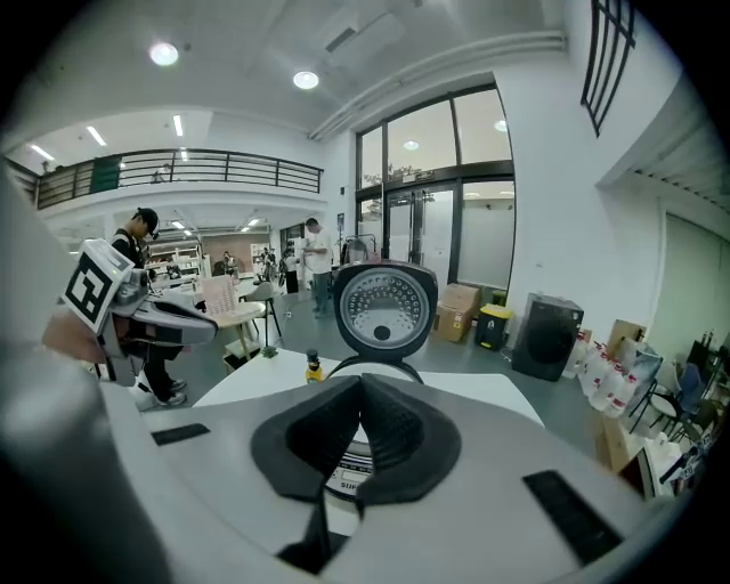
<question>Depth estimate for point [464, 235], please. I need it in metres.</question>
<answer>about 2.61 metres</answer>
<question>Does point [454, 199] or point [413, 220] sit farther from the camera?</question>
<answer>point [413, 220]</answer>
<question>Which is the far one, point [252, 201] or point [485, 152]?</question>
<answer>point [252, 201]</answer>
